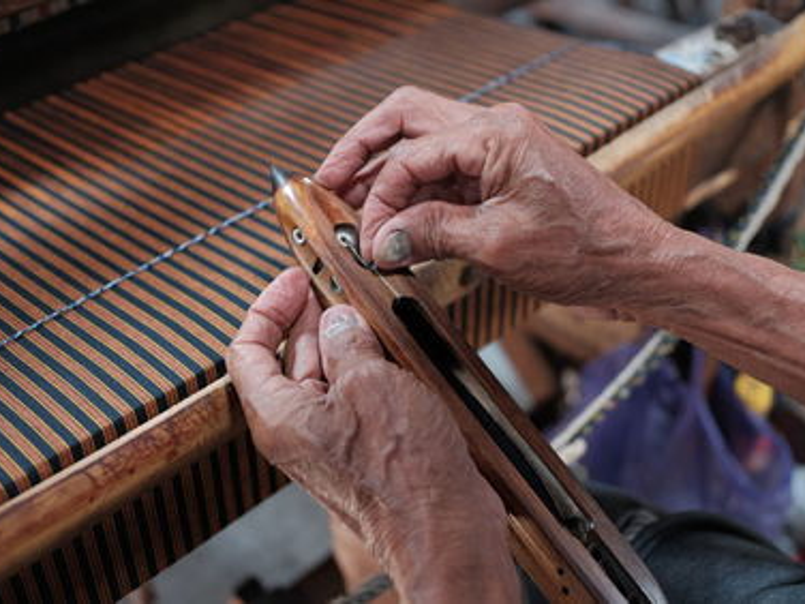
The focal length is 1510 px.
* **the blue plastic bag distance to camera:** 155 centimeters
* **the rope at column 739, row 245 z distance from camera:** 122 centimeters
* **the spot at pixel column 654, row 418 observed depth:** 160 centimeters
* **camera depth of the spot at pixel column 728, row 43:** 122 centimeters
